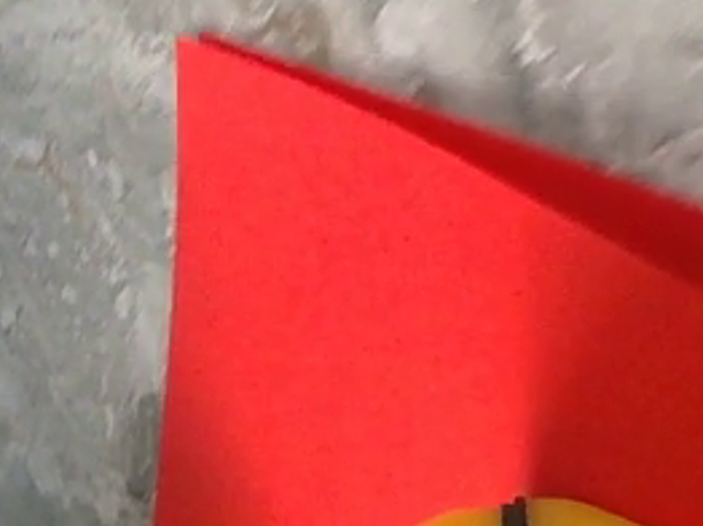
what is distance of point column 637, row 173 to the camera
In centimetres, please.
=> 8.3 cm
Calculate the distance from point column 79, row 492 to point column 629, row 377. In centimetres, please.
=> 10.9 cm
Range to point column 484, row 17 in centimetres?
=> 9.3 cm
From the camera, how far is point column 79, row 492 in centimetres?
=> 17.0 cm
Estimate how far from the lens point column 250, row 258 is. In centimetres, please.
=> 12.5 cm
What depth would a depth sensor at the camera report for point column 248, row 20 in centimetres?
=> 12.0 cm
